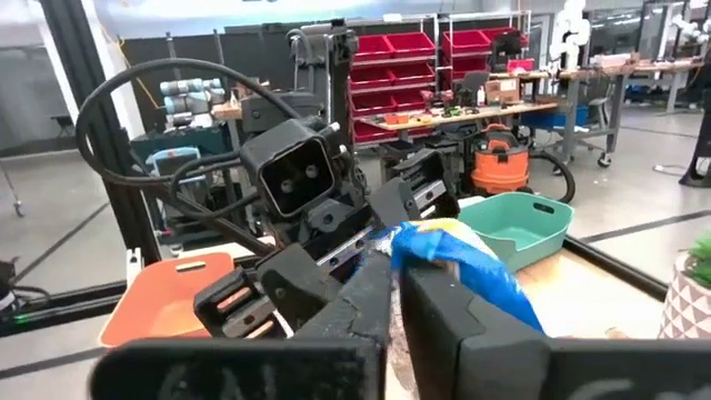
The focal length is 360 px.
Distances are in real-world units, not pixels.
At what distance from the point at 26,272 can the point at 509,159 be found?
3.721 metres

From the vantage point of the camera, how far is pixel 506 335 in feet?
0.191

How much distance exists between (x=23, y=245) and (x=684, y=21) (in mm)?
7307

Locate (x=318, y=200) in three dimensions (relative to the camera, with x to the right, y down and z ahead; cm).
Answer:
(-2.5, -0.1, 23.4)

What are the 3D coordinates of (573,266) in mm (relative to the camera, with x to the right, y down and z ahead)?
(366, 109, 603)

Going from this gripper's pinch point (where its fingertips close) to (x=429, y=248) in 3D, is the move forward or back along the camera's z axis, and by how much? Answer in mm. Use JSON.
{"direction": "back", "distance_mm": 18}

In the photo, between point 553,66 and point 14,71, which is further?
point 14,71

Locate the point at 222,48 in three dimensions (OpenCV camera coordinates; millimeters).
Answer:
(-1521, -1737, 4047)

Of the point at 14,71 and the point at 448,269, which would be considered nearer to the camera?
the point at 448,269

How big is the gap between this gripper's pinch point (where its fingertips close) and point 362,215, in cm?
12.6

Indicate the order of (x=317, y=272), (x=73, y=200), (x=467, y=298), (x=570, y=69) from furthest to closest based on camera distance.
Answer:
1. (x=73, y=200)
2. (x=570, y=69)
3. (x=317, y=272)
4. (x=467, y=298)

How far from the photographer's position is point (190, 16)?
4.214m

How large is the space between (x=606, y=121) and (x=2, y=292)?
4362mm

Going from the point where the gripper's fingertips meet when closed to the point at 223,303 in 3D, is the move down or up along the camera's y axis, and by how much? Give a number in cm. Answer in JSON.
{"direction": "down", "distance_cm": 3.8}

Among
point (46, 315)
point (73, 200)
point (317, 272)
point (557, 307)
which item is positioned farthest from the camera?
point (73, 200)

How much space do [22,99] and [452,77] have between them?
5149 millimetres

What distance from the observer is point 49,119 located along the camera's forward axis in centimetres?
433.0

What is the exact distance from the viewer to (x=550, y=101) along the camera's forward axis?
3.345 meters

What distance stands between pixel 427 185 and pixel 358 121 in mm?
3734

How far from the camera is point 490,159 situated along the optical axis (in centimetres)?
293.1

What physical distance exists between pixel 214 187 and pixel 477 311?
299.2 centimetres

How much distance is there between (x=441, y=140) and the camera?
122.94 inches

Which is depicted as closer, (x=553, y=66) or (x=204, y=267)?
(x=204, y=267)

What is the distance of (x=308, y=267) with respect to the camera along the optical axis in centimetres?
19.6

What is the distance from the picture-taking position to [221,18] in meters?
4.279

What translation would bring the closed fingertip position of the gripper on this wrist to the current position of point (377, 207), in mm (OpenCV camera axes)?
(1, -15, 105)

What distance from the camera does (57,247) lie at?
114.89 inches
